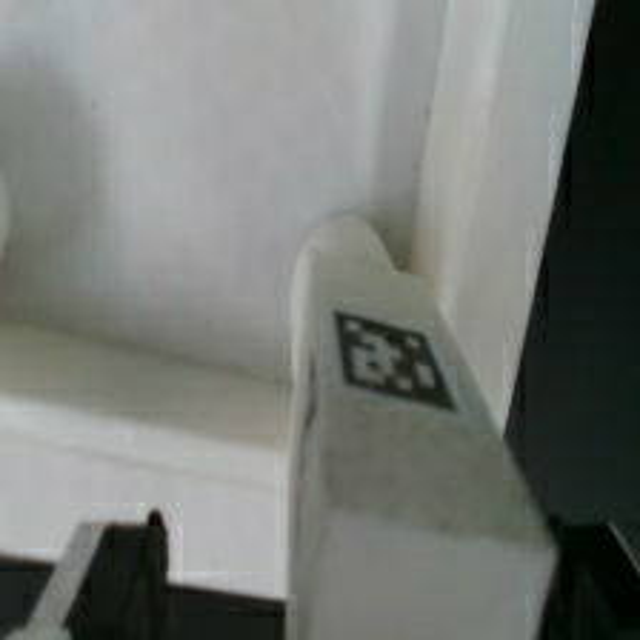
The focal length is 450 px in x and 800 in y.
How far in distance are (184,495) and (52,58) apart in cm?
7.8

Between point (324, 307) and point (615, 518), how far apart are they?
0.153m

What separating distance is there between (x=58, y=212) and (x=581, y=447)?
0.603ft

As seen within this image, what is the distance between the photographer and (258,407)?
14.0 cm

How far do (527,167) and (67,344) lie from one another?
0.442ft

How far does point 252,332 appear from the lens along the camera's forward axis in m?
0.147

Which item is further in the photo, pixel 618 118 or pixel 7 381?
pixel 618 118

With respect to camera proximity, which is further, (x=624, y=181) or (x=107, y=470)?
(x=624, y=181)

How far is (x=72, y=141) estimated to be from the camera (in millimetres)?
131

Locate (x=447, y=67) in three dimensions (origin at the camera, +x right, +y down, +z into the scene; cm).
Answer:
(3.5, -4.0, 12.9)

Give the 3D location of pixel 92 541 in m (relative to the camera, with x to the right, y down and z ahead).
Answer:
(-0.038, 0.021, 0.074)

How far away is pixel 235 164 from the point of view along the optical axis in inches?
5.36

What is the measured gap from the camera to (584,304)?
0.517ft

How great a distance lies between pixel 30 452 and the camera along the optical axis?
121 millimetres

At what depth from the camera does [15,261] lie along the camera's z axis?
0.136 metres

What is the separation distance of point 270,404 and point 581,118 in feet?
0.365

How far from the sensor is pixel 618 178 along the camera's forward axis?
0.150m

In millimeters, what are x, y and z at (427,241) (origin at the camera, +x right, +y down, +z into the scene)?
(30, -12, 132)

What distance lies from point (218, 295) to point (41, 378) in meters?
0.051

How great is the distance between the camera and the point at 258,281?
14.4 centimetres
